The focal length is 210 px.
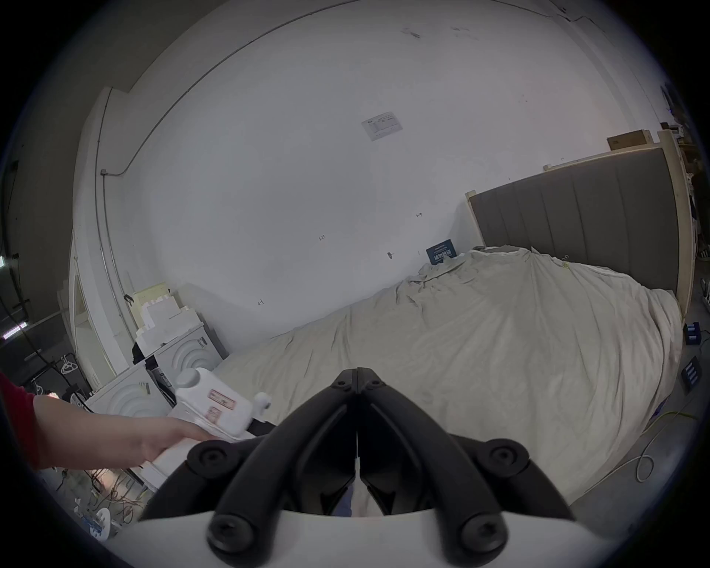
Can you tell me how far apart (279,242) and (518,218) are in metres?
1.355

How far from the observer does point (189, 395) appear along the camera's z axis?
0.191m

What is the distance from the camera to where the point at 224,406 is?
21.2 cm

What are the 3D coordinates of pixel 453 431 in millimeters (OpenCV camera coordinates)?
(164, 245, 268)

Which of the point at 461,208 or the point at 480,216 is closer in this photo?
the point at 480,216

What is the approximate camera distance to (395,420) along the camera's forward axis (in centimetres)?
6.4

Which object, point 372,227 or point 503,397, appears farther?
point 372,227

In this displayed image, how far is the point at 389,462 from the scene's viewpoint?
0.202 feet

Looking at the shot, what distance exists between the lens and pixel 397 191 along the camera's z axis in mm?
1192

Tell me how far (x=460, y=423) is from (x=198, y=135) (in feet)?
7.782

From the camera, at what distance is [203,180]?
1.280 metres

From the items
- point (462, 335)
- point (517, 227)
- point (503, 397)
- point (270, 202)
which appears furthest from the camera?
point (270, 202)

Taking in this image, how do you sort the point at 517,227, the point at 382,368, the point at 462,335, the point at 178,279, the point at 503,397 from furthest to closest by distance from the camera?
the point at 178,279 → the point at 517,227 → the point at 382,368 → the point at 462,335 → the point at 503,397

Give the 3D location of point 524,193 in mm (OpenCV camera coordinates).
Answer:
(613, -330, 551)

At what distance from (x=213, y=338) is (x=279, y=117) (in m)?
1.875

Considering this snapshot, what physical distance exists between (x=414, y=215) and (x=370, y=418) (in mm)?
1288

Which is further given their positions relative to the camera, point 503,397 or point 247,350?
point 247,350

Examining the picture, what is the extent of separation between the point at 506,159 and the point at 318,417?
5.612 ft

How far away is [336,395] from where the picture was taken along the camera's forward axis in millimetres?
81

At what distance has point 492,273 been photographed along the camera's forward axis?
682mm

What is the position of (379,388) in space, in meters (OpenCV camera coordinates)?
(0.011, 0.046, 0.084)

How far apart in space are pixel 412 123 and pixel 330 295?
1.278m

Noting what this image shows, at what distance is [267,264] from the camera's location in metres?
1.385
